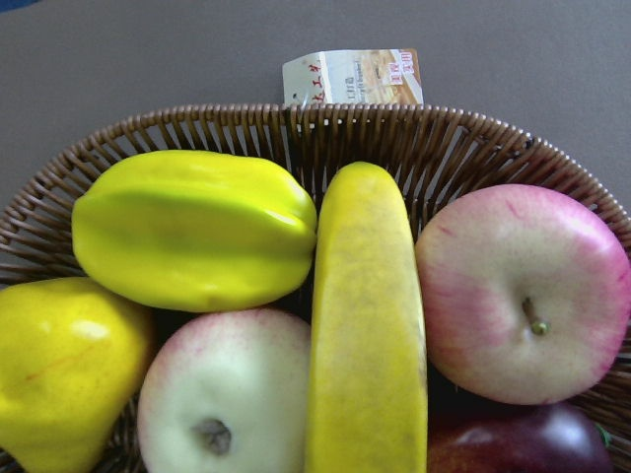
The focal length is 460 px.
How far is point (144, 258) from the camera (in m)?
0.177
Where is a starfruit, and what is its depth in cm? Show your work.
Location: (189, 231)
Endpoints: (72, 231), (315, 231)
Span in the image = 315 − 72 = 243 px
Actual span ≈ 9.9 cm
Depth = focal length × actual span ÷ span in the image = 460 × 9.9 ÷ 243 = 18.7 cm
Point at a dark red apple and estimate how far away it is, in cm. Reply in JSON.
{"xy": [478, 436], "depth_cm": 17.2}
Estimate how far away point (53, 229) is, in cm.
21.8
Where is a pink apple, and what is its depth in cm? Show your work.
Location: (525, 275)
Endpoints: (523, 184), (523, 403)
Span in the image = 403 − 184 = 219 px
Actual span ≈ 7.8 cm
Depth = focal length × actual span ÷ span in the image = 460 × 7.8 ÷ 219 = 16.4 cm
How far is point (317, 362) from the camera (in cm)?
14.6
